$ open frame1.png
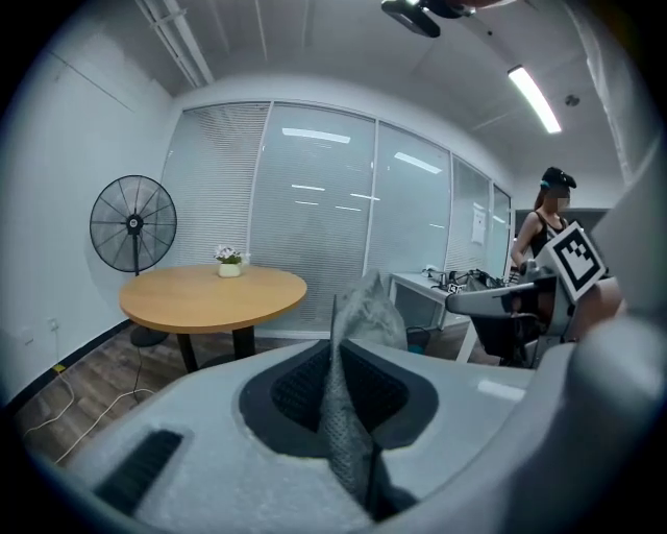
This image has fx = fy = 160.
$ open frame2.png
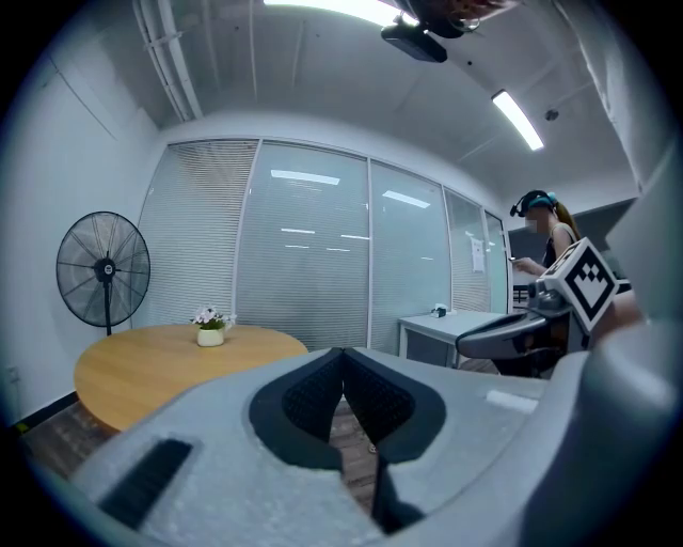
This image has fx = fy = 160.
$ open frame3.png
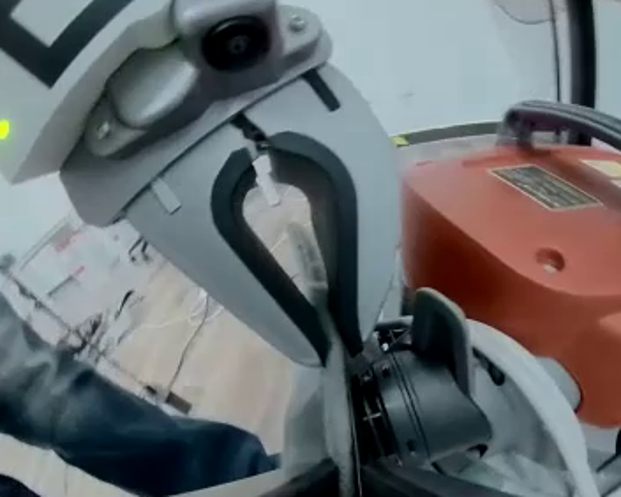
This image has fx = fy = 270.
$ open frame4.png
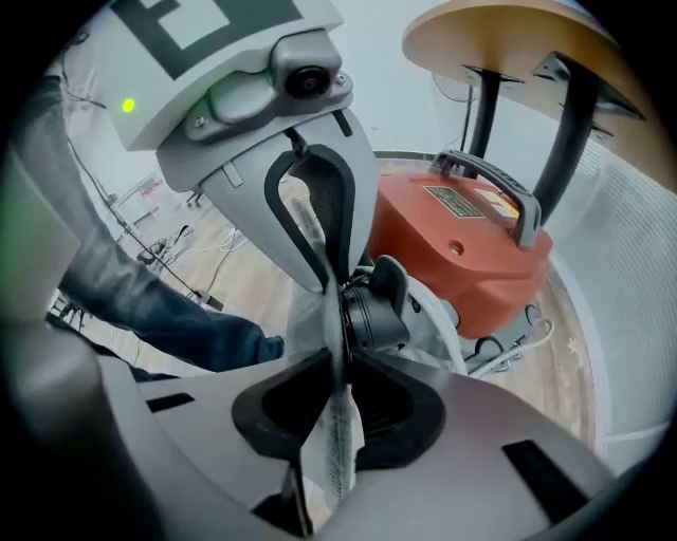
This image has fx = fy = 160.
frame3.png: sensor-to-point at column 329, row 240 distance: 0.4 ft
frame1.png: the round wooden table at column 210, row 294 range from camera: 1.8 ft
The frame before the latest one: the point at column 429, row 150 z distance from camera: 5.1 ft
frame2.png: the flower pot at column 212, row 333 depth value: 1.9 ft
